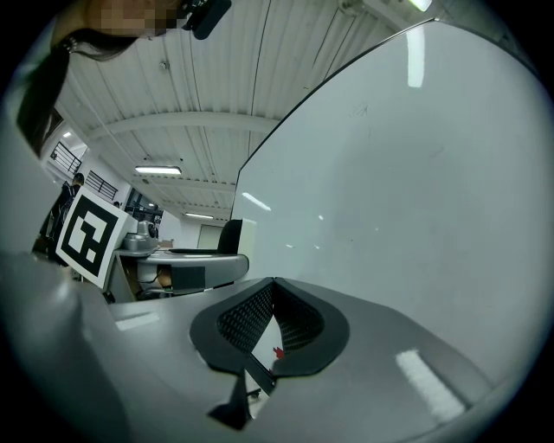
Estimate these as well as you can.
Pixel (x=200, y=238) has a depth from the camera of 3947 millimetres.
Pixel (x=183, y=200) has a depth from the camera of 3585 millimetres.
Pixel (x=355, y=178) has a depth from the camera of 192 millimetres.
